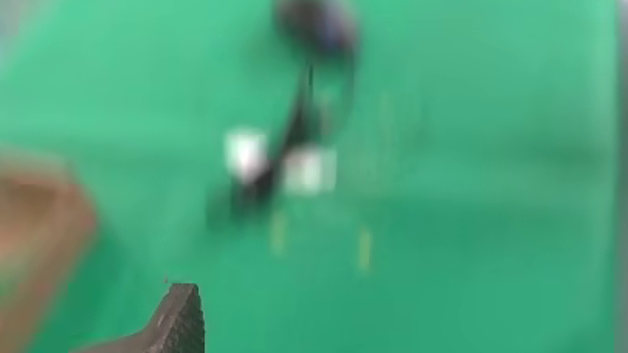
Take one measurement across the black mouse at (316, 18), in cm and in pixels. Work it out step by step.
Real size: about 7.3 cm
Endpoints: (275, 18), (354, 18)
Size in pixels = 354 - 275 = 79 px
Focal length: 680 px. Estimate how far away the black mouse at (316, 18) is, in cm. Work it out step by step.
Distance from the camera = focal length * real size / size in pixels = 680 * 7.3 / 79 = 62.8 cm
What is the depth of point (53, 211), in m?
0.53
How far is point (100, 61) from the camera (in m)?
0.65
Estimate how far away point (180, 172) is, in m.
0.56
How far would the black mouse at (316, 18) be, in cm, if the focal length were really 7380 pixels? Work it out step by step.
Distance from the camera = focal length * real size / size in pixels = 7380 * 7.3 / 79 = 681.9 cm
